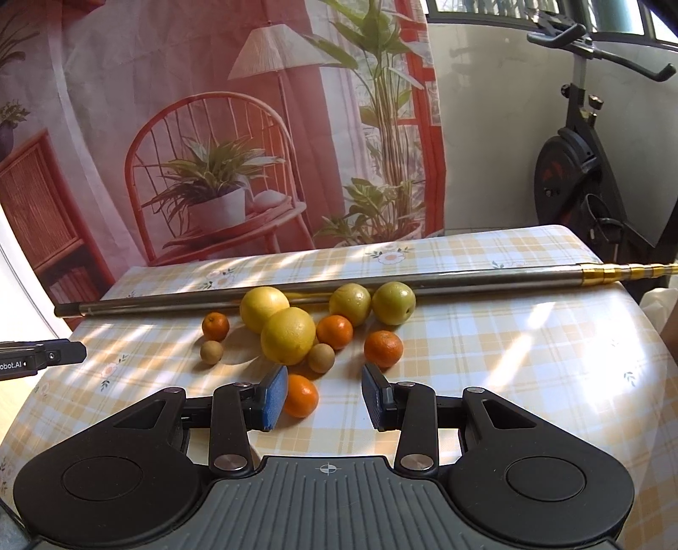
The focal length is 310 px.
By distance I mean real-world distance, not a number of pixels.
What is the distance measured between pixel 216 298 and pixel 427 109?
2.644ft

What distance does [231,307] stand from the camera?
0.416m

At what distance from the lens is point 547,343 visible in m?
0.266

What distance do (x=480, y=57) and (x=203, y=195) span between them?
3.939ft

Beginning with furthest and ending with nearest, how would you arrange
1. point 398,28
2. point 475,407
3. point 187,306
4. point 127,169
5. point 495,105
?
point 495,105 > point 398,28 > point 127,169 > point 187,306 > point 475,407

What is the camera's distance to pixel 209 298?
41.6 centimetres

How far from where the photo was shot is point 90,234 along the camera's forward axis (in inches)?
22.75

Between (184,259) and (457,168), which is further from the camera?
(457,168)

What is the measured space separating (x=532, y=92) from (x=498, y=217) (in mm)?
625

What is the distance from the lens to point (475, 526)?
0.038 meters

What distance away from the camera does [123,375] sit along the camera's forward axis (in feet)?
1.162

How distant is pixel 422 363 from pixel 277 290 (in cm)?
17.9

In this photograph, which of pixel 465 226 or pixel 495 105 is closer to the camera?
pixel 495 105

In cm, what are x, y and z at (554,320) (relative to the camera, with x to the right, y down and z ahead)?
(25.6, 2.8, 28.4)

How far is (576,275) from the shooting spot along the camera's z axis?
301mm

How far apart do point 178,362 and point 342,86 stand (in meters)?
0.713

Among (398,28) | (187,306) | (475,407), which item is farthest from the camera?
(398,28)

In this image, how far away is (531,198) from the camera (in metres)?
1.179

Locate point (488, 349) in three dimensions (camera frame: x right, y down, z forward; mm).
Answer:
(163, 54, 283)

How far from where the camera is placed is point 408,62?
686 mm

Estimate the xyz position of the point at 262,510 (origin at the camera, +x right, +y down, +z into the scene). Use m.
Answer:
(-0.011, 0.037, 0.045)

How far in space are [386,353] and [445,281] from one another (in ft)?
0.403

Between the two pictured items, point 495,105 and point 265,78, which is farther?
point 495,105
